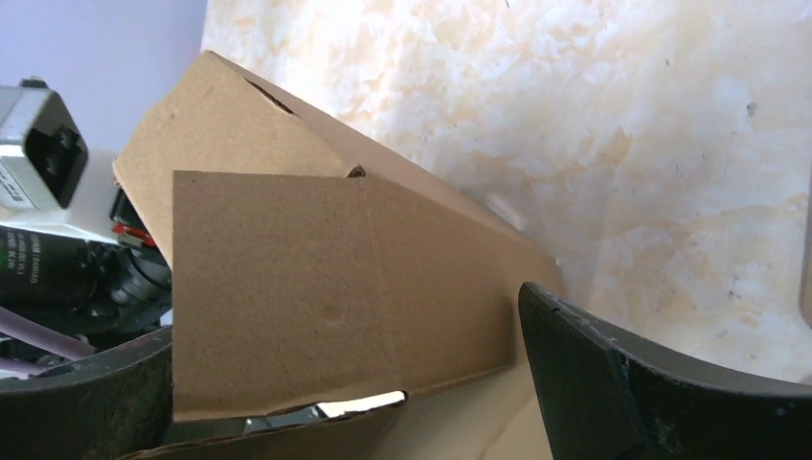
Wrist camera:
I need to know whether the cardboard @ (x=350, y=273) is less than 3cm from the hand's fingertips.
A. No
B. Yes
A.
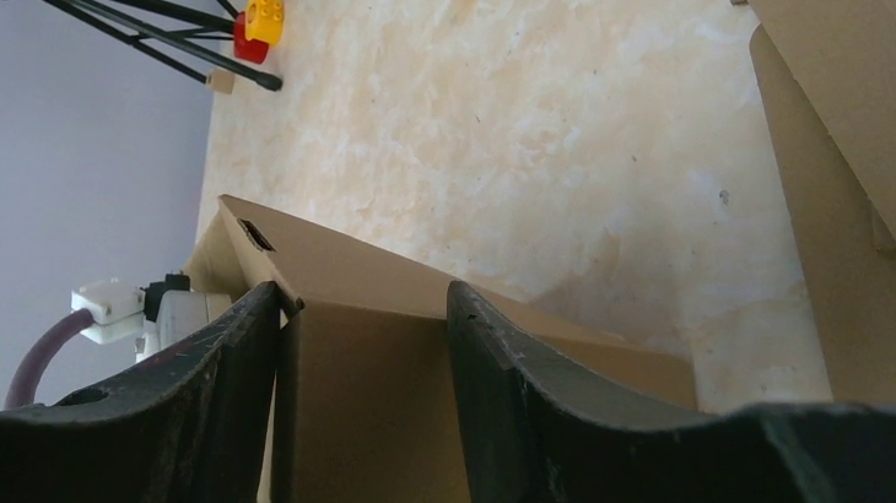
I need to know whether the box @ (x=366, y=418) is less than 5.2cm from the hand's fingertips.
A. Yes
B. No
A.
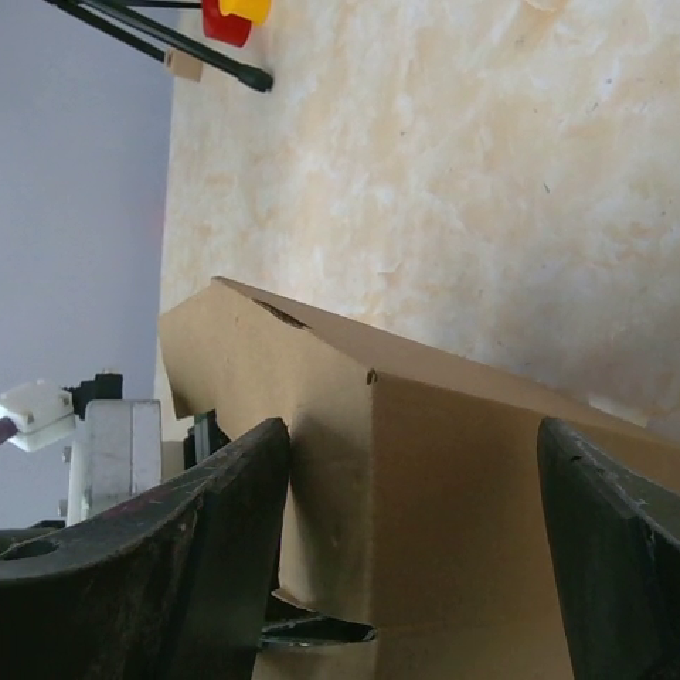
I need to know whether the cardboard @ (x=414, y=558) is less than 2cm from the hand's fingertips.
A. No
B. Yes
A.
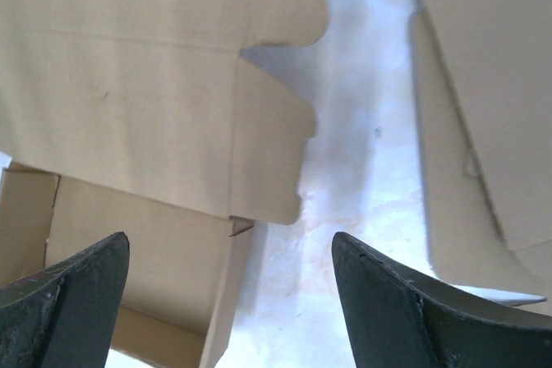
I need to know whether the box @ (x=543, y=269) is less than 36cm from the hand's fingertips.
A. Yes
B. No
A.
